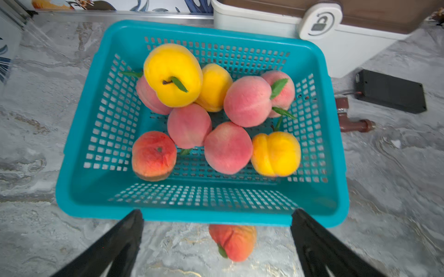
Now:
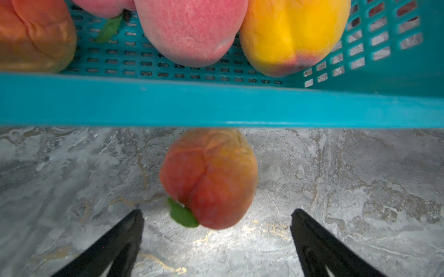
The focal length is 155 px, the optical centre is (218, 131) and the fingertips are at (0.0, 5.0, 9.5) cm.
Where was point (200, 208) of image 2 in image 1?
[228, 249]
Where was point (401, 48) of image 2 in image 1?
[322, 181]
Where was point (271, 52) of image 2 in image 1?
[264, 172]
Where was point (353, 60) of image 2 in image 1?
[306, 176]
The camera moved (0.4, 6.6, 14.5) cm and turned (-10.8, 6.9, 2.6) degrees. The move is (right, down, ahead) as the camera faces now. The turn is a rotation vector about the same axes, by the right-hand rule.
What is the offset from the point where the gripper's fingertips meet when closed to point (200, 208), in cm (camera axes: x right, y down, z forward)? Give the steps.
Same point in image 1: (228, 249)
Lens distortion: small, but non-square pixels can throw off triangulation
Depth: about 8.8 cm
Right of the camera: about -1.0 cm
Down from the camera: about 4.1 cm
From the fingertips = (right, down, depth) - fingertips = (-1.0, 4.1, 8.8) - (0.0, 5.0, 9.5) = (-1.0, -0.9, -0.7) cm
Between the fingers? maybe
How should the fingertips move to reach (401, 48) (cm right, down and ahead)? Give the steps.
Same point in image 1: (322, 181)
Lens distortion: small
Corrected for the turn = (322, 181) rotated by (10.8, -6.9, -2.6) degrees = (295, 144)
Parallax in x = 295 - 401 = -106 px
Pixels from centre = 295 - 218 = 77 px
Depth = (focal length * move right - pixels from centre * move ahead) / parallax = (155 * 0.4 - 77 * 14.5) / (-106) = (62 - 1116.5) / (-106) = -1054.5 / (-106) = 9.9 cm
Right of the camera: about 11.8 cm
Down from the camera: about -5.0 cm
From the fingertips = (right, down, depth) - fingertips = (11.8, -5.0, 9.9) - (0.0, 5.0, 9.5) = (11.8, -10.0, 0.4) cm
Between the fingers? no
